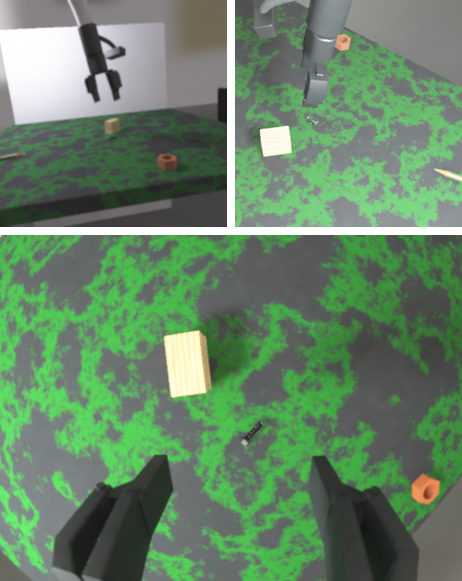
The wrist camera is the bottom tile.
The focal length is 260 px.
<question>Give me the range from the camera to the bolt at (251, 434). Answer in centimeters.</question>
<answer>Approximately 24.2 centimeters</answer>
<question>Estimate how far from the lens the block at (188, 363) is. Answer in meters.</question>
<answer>Approximately 0.199 meters</answer>
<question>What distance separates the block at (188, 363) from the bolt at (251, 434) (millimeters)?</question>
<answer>Approximately 89 millimeters</answer>
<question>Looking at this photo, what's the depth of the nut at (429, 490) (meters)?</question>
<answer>Approximately 0.244 meters</answer>
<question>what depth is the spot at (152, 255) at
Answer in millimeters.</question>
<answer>Approximately 226 millimeters</answer>
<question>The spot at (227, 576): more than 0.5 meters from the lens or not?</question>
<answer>No</answer>
